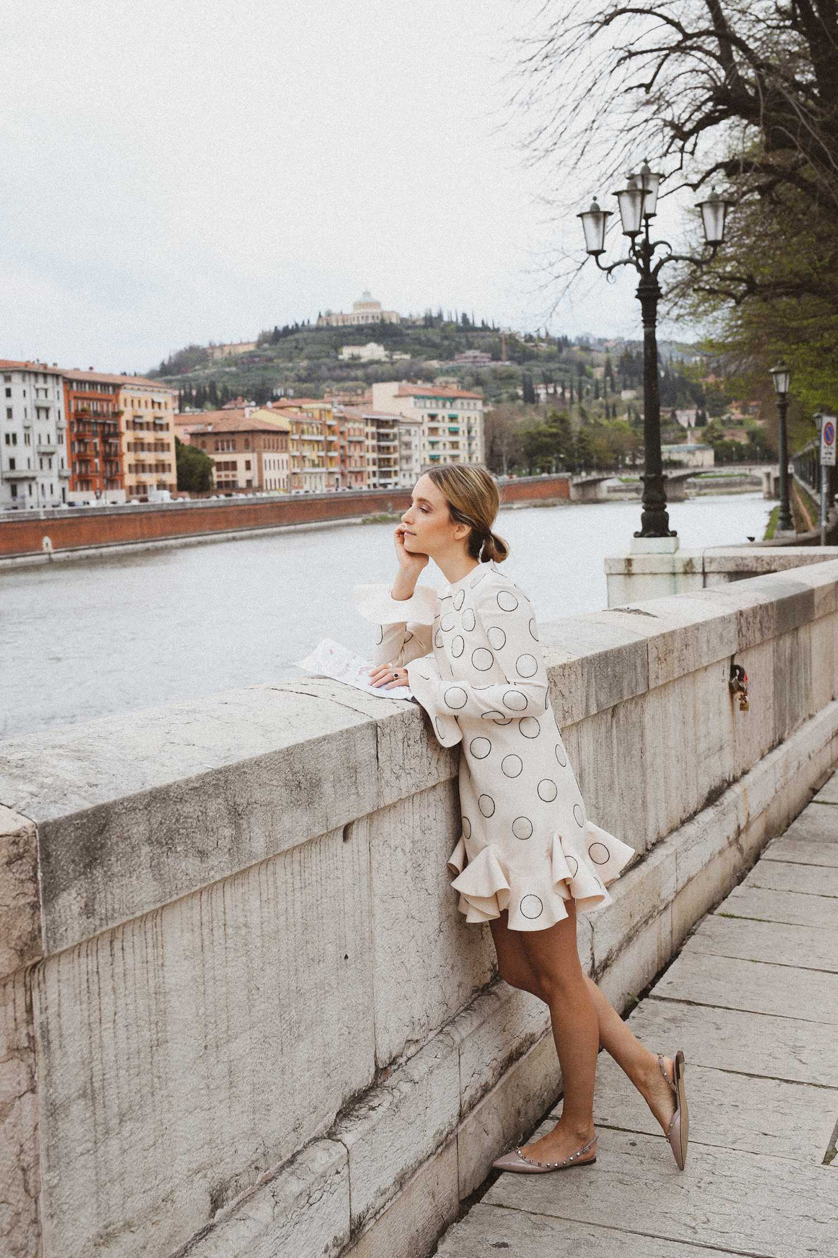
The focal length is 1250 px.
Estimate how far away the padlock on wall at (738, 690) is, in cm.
439.8
